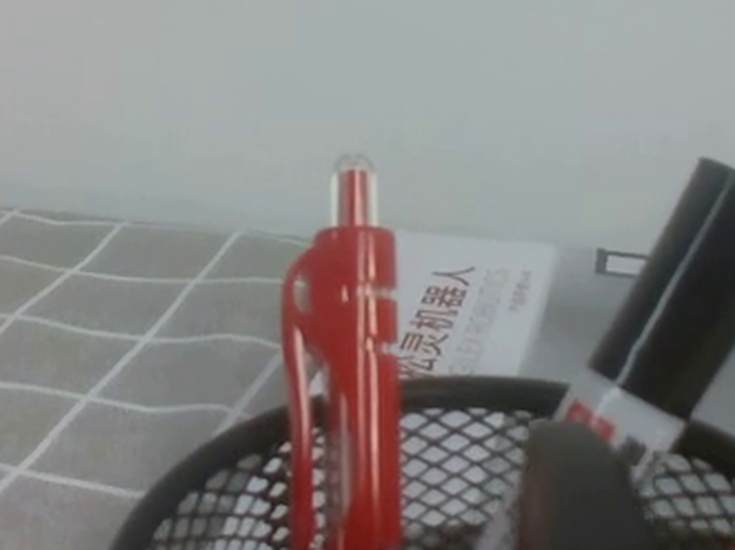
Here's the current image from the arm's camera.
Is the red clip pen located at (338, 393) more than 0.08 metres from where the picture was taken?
Yes.
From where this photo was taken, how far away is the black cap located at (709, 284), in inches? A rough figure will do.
7 inches.
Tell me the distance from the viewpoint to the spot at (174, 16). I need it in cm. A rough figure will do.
48 centimetres.
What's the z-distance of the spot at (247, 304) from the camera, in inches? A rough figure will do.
17 inches.
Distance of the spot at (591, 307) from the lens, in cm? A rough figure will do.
39 centimetres.
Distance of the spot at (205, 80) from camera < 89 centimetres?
Yes.
